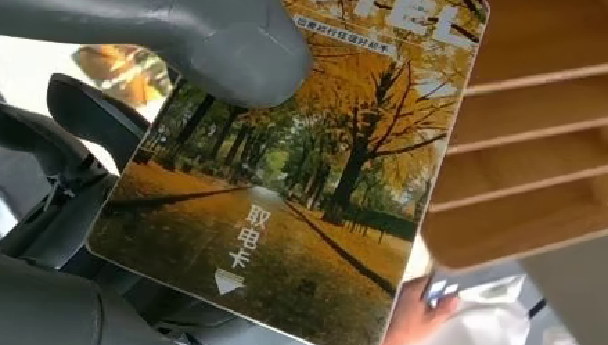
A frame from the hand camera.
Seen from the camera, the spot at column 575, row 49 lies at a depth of 0.25 meters.
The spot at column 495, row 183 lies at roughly 0.26 meters from the camera.
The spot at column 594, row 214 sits 0.29 meters from the camera.
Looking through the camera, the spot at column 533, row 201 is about 0.29 meters away.
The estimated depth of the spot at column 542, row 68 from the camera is 0.25 meters.
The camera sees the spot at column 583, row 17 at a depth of 0.26 meters.
